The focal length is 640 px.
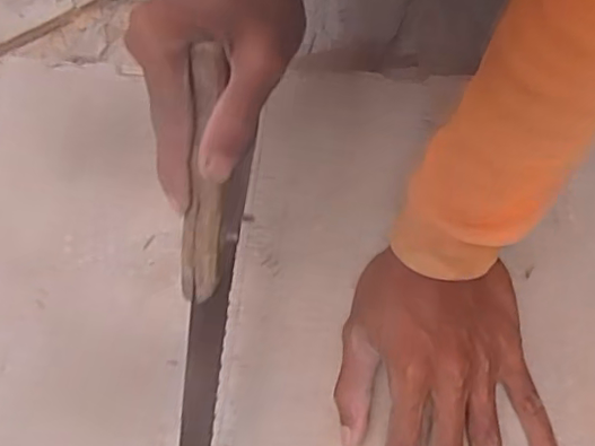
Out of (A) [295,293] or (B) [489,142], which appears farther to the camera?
(A) [295,293]

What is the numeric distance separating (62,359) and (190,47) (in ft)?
0.76

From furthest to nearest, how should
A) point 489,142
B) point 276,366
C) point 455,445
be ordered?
point 276,366 > point 455,445 > point 489,142

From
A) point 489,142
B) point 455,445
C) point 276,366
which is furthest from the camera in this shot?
point 276,366

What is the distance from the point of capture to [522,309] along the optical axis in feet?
1.30

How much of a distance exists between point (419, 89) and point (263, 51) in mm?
178

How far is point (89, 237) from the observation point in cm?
46.3

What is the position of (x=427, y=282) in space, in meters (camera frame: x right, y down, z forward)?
(0.077, 0.033, 0.375)

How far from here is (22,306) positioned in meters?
0.45

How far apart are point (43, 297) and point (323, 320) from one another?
0.597ft

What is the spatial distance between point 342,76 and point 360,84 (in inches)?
0.57

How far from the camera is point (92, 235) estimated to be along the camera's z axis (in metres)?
0.46

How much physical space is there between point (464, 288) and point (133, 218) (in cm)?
22.8

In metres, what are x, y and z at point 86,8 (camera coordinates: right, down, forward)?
(-0.184, -0.192, 0.571)

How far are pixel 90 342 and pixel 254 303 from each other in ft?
0.34

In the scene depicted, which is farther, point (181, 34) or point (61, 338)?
point (61, 338)

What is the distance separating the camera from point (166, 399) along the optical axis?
422 mm

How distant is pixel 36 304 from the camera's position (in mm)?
450

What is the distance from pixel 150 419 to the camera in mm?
419

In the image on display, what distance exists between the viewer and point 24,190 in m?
0.48

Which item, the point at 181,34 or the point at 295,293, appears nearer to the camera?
the point at 181,34

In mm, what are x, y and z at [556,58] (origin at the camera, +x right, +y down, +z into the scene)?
(102, -65, 236)

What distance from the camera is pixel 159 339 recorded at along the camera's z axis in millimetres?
433
